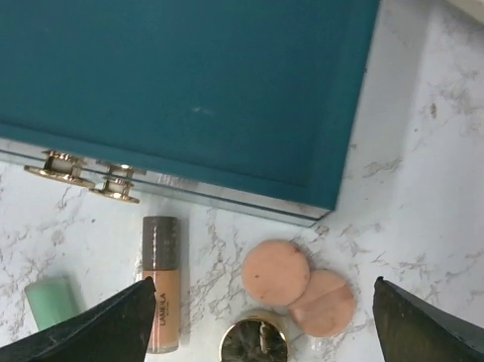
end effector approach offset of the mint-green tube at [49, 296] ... 9.6 centimeters.
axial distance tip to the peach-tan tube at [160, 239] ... 13.2 centimeters.
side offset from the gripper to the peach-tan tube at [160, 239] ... 8.8 centimeters to the left.
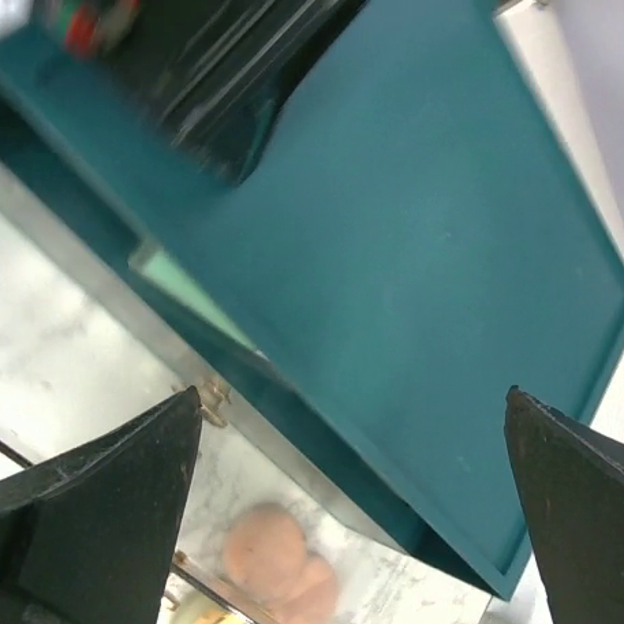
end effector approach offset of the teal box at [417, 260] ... 11.0 centimeters.
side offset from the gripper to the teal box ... 3.1 centimeters to the right.
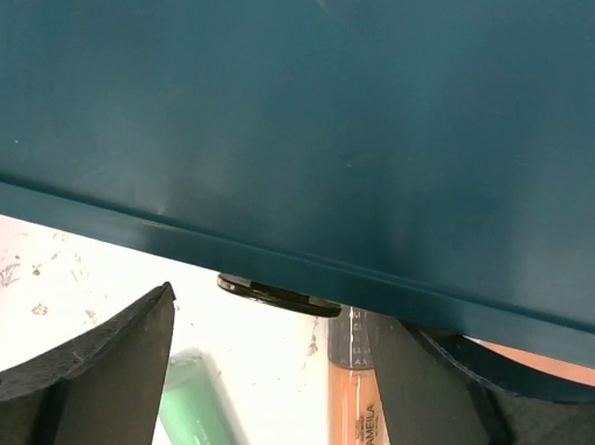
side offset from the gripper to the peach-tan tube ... 4.5 centimeters to the right.
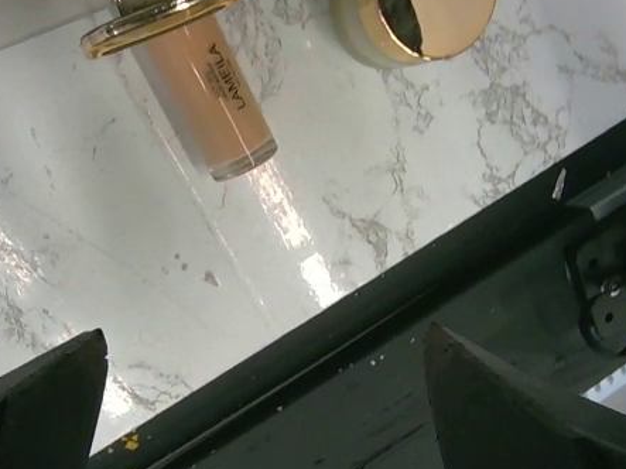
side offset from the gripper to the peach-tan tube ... 2.7 centimeters to the left.
